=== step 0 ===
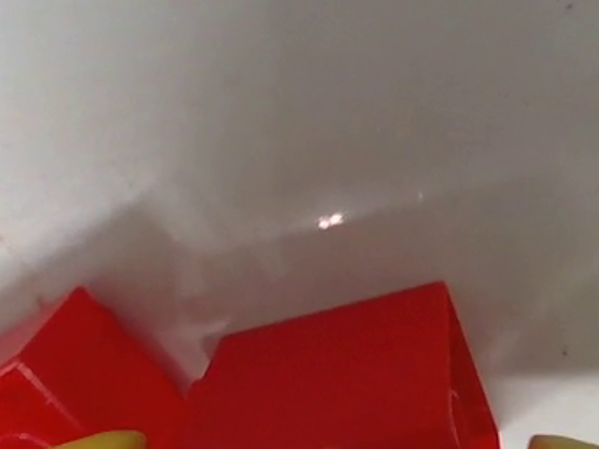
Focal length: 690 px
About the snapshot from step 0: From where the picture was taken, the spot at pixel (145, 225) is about 10.6 centimeters away.
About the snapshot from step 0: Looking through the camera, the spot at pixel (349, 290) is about 10.5 centimeters away.
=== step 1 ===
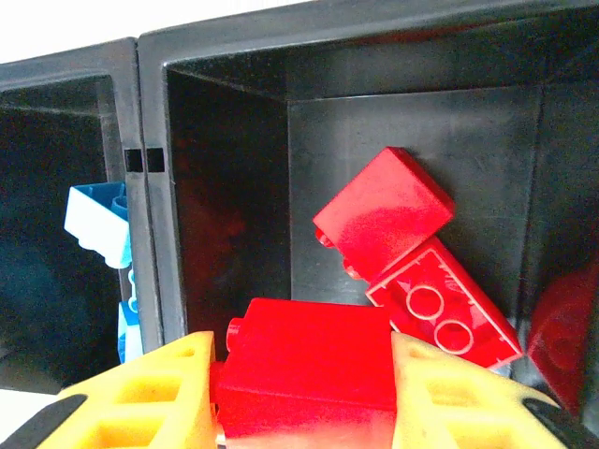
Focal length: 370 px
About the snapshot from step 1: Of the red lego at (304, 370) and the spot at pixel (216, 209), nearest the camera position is the red lego at (304, 370).
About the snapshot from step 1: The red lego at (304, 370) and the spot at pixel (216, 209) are 6.7 centimeters apart.
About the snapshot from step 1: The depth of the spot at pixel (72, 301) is 20.6 centimeters.
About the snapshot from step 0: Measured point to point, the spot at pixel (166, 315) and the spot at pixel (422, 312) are 4.3 centimeters apart.
